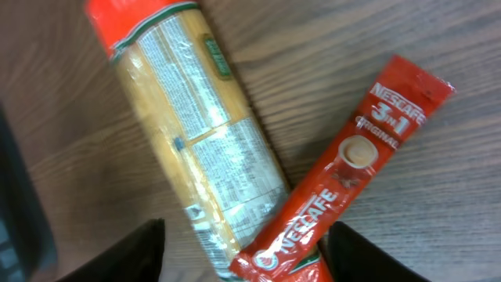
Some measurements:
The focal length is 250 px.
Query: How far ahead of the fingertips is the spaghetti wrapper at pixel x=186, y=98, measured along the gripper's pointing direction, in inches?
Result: Looks like 3 inches.
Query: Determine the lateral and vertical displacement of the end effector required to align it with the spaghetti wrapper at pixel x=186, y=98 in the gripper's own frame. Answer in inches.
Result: Shift 2 inches to the left and 1 inch up.
